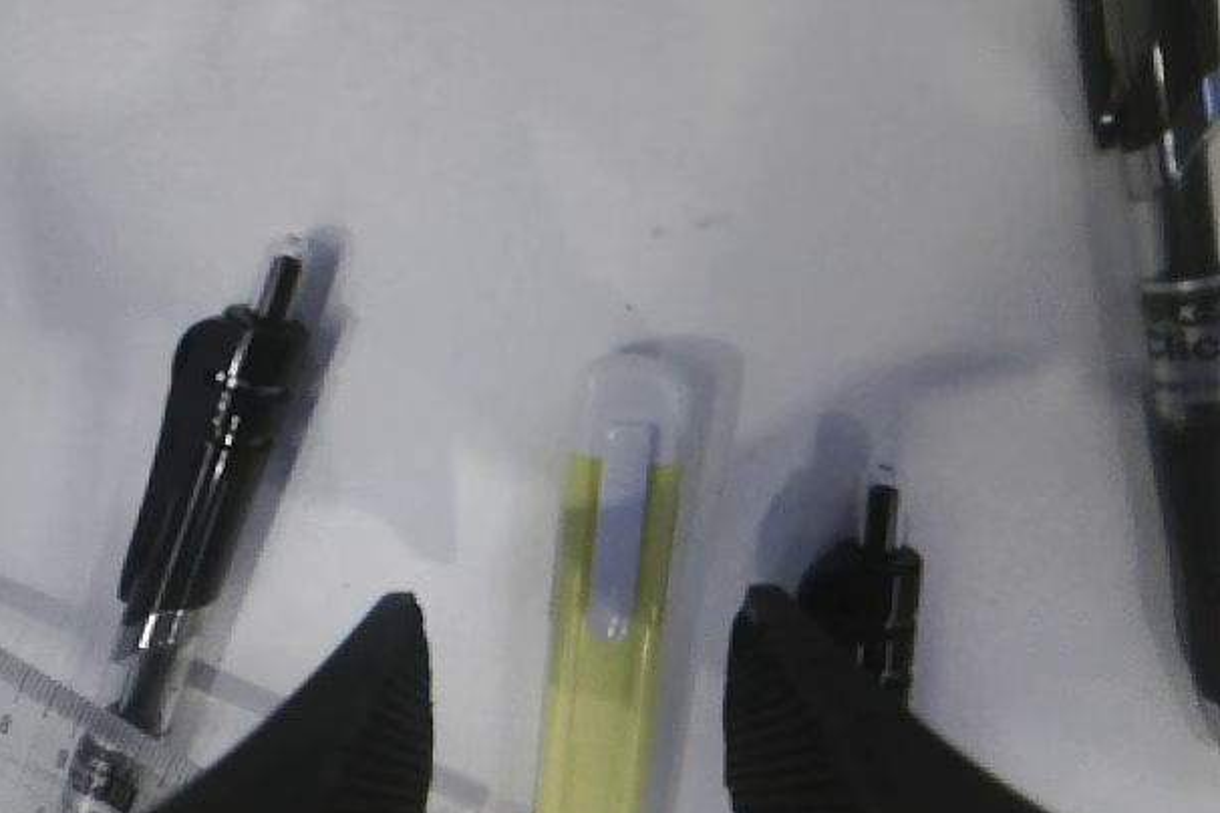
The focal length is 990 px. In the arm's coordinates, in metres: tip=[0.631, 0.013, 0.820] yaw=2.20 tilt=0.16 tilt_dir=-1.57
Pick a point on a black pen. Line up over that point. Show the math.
Black pen: at (1146, 17)
Going straight down, the gripper lands at: (578, 581)
Offset right in the picture ≈ 0.063 m
Offset up in the picture ≈ 0.069 m
Picture right, in the arm's axes = (cos(yaw), sin(yaw)) = (cos(2.20), sin(2.20)) = (-0.589, 0.808)
Picture up, in the arm's axes = (-sin(yaw), cos(yaw)) = (-0.808, -0.589)
Move = offset right · picture right + offset up · picture up = 0.063 · (-0.589, 0.808) + 0.069 · (-0.808, -0.589) = (-0.093, 0.010) m
New position = tip + move = (0.631, 0.013) + (-0.093, 0.010) = (0.538, 0.023) m
Distance to move = √((-0.093)² + 0.010²) = 0.094 m
Lined up to begin with (within 0.02 m)? 0.094 ≥ 0.02, so no
